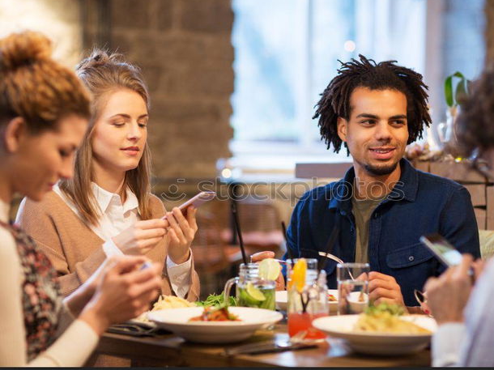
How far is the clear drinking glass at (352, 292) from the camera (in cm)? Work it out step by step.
Edge pixels: (352, 262), (352, 314)
True span ≈ 10.3 cm
Apparent span = 314 - 262 = 52 px
Focal length ≈ 1670 px
Depth = focal length · true span / apparent span = 1670 · 10.3 / 52 = 330.8 cm
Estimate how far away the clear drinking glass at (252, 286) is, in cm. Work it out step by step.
Edge pixels: (224, 287), (275, 287)
True span ≈ 10.5 cm
Apparent span = 275 - 224 = 51 px
Depth = focal length · true span / apparent span = 1670 · 10.5 / 51 = 343.8 cm
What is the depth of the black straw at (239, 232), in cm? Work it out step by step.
Edge pixels: (232, 199), (244, 264)
True span ≈ 14.0 cm
Apparent span = √((244 - 232)² + (264 - 199)²) = 66 px
Depth = focal length · true span / apparent span = 1670 · 14.0 / 66 = 354.2 cm
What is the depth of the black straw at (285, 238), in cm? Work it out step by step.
Edge pixels: (283, 221), (287, 258)
True span ≈ 8.4 cm
Apparent span = √((287 - 283)² + (258 - 221)²) = 37 px
Depth = focal length · true span / apparent span = 1670 · 8.4 / 37 = 379.1 cm
